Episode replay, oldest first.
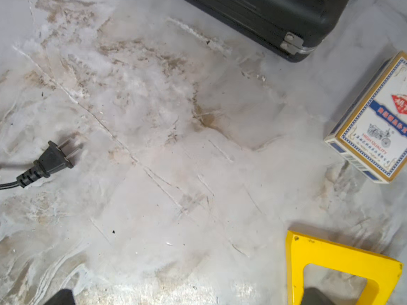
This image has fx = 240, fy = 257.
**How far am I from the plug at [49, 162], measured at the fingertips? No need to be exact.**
19 cm

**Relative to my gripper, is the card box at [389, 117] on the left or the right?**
Right

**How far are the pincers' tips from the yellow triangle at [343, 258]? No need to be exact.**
17 cm

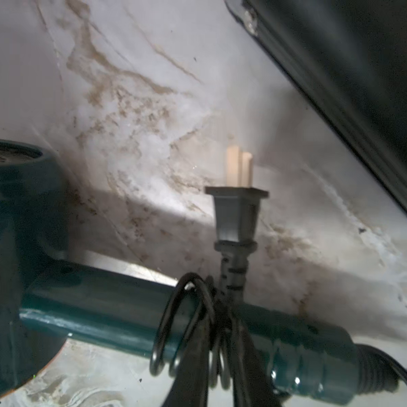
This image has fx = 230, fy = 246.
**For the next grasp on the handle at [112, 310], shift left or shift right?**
Left

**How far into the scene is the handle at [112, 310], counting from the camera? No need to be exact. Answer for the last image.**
11 cm

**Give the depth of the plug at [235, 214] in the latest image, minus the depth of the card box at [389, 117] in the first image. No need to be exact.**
-11 cm

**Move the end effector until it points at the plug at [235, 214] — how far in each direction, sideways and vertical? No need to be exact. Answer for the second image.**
Right: 0 cm, then up: 4 cm

